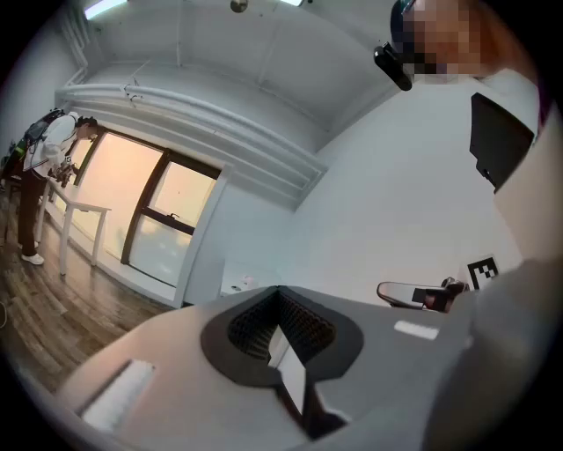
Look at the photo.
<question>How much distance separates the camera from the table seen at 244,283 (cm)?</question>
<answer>87.7</answer>
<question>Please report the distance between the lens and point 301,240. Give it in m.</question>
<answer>1.310</answer>
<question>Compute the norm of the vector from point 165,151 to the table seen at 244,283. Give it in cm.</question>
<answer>196.4</answer>
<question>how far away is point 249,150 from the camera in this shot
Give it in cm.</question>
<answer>141.2</answer>
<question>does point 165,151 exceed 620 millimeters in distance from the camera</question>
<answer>Yes.</answer>
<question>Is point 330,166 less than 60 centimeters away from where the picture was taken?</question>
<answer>No.</answer>
